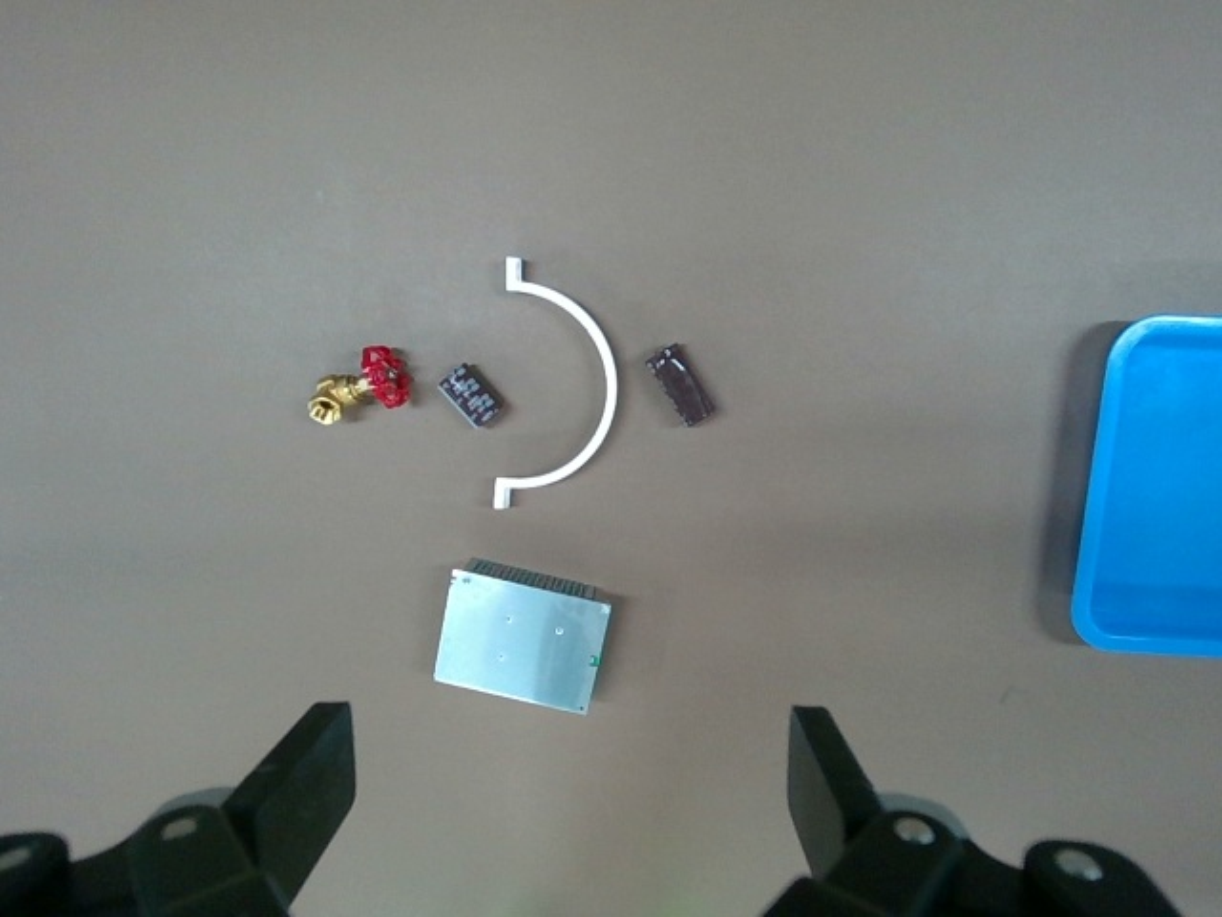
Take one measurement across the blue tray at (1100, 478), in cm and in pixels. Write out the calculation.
Actual size ~ 26.4 cm
Edges: (1145, 319), (1145, 654)
Size in pixels = 654 - 319 = 335 px
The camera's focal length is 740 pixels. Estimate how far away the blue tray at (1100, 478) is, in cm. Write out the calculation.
Distance = focal length * actual size / size in pixels = 740 * 26.4 / 335 = 58.3 cm
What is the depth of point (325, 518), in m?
0.63
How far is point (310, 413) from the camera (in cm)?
58.0
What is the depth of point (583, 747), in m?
0.65
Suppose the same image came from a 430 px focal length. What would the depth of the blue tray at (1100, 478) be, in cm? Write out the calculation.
Distance = focal length * actual size / size in pixels = 430 * 26.4 / 335 = 33.9 cm
